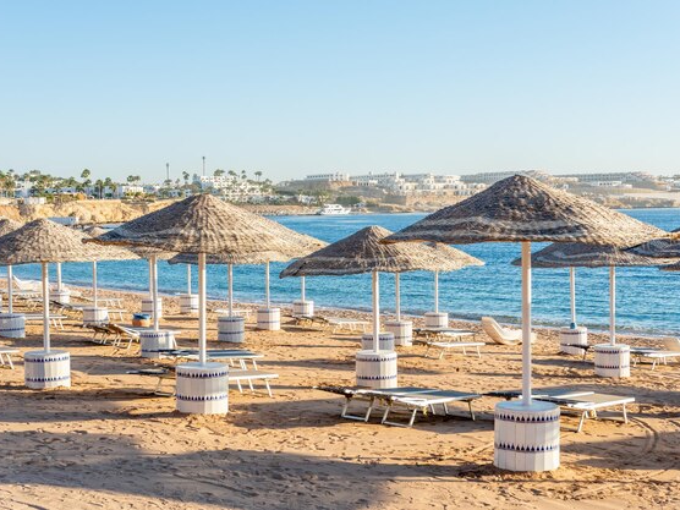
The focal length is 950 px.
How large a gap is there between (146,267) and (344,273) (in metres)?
62.8

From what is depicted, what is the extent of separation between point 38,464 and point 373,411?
400 cm

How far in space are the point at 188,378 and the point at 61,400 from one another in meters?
1.97

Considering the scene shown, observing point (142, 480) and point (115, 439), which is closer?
point (142, 480)

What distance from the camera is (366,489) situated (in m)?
7.48

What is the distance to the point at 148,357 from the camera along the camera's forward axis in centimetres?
1550

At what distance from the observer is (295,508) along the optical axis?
7.00m

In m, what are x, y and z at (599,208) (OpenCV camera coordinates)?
(2.36, -0.42, 8.65)

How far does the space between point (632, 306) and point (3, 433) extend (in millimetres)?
31305

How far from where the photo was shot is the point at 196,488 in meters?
7.46

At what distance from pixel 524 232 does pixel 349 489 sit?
2.54m

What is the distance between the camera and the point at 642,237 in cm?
851

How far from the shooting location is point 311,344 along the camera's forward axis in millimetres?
18229

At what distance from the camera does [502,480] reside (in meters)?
7.76

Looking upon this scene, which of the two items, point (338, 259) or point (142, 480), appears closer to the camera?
point (142, 480)

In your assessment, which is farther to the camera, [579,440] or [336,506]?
[579,440]

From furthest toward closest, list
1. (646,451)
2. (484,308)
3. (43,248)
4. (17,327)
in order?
(484,308), (17,327), (43,248), (646,451)

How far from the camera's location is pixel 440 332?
58.5 ft

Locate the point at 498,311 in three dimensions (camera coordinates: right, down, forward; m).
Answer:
(5.81, 2.07, 34.88)

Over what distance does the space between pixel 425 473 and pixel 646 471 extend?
76.7 inches

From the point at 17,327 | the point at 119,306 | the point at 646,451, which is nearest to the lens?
the point at 646,451

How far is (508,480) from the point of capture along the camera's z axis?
7.76m

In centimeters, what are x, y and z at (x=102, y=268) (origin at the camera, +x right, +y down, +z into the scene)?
(-1800, 102, 7155)
